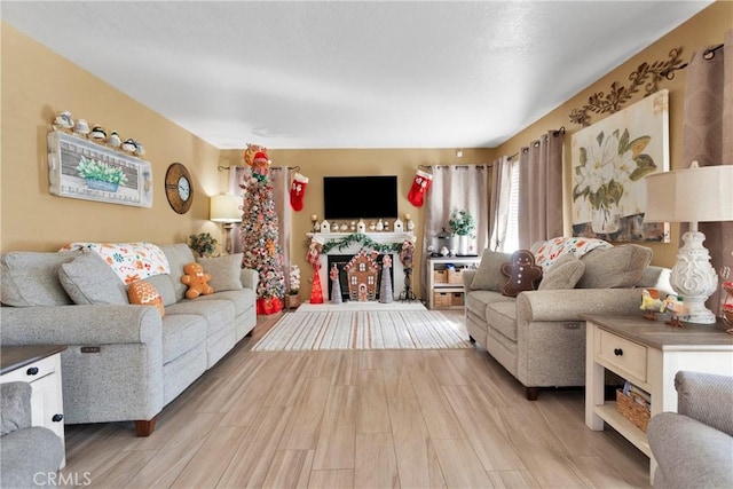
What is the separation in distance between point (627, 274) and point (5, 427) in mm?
3104

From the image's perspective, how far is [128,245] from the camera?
2910mm

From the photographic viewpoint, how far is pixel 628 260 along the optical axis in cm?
224

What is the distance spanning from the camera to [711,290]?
1661mm

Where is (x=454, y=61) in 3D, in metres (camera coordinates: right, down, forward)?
(0.71, -1.49, 2.72)

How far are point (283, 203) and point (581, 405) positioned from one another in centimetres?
452

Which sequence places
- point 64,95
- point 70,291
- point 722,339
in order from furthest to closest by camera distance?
point 64,95, point 70,291, point 722,339

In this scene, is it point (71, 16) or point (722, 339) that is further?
point (71, 16)

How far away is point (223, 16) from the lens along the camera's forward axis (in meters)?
2.13

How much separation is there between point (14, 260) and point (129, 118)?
1.97 meters

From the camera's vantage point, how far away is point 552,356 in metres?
2.24

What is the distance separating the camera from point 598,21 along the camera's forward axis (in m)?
2.23

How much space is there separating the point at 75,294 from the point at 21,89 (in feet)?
4.95

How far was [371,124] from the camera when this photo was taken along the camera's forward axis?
4.25 m

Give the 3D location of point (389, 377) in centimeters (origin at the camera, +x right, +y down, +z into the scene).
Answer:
(18, 104, 263)

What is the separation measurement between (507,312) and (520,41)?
78.7 inches

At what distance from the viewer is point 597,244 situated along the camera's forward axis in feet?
8.73

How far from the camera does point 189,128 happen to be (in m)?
4.38

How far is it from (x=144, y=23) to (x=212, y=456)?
2646 mm

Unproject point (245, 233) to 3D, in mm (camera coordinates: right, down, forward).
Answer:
(-1718, -163, 4773)

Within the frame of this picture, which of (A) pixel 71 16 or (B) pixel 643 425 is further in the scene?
(A) pixel 71 16

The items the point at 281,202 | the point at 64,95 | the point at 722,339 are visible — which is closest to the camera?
the point at 722,339

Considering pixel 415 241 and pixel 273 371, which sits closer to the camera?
pixel 273 371
